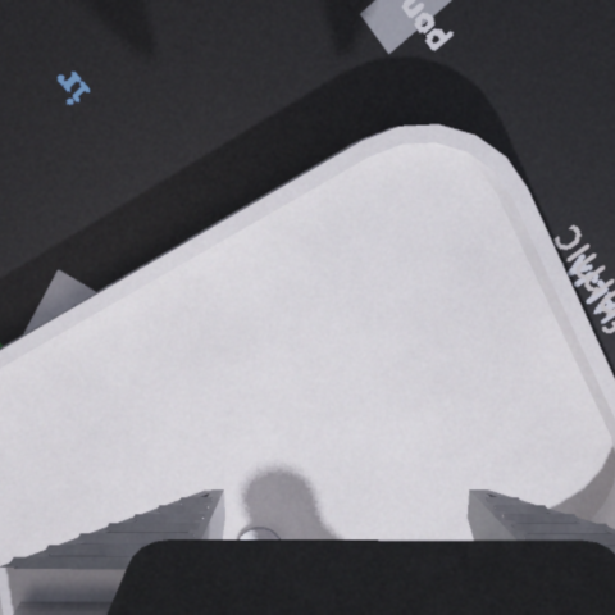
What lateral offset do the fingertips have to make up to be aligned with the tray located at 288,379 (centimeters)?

left by 1.7 cm

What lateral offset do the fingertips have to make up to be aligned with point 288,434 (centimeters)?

left by 1.7 cm

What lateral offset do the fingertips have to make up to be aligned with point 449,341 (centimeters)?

right by 4.9 cm

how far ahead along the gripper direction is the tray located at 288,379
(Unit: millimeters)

99 mm

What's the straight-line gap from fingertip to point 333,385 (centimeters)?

10.0 cm

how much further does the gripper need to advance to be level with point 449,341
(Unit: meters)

0.099 m

